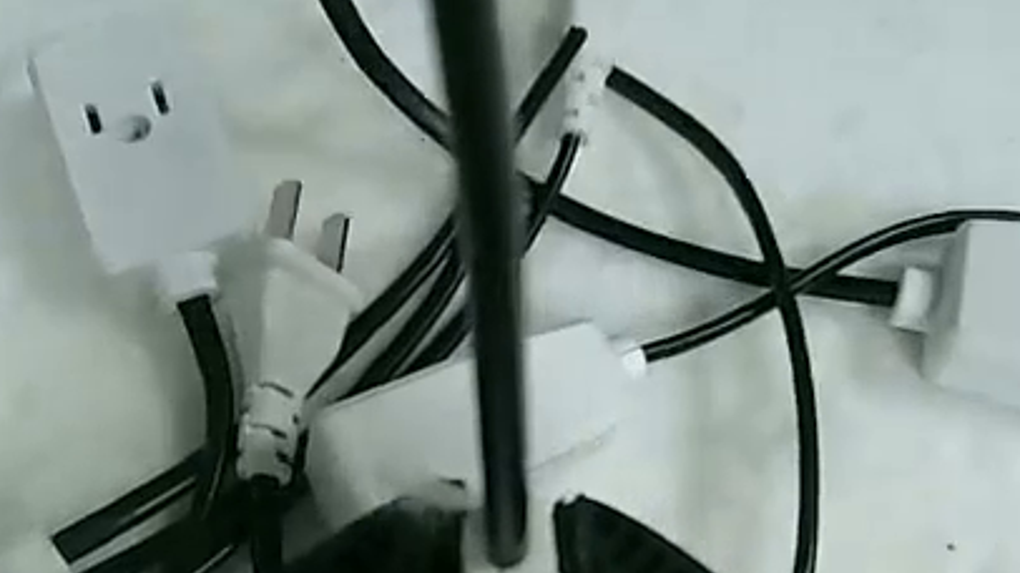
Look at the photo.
> If arms enter from the left and right edges of the photo and the nearer arm always does the grasp, should the right arm take the loose two-prong plug?
No
> Suppose this photo were printed on window glass so it reads correctly from indoors. Seen from outdoors, is the socket to the left or right of the loose two-prong plug?
Right
> Sliding the camera sideways to centre the socket, which way should it move, right or left?
Left
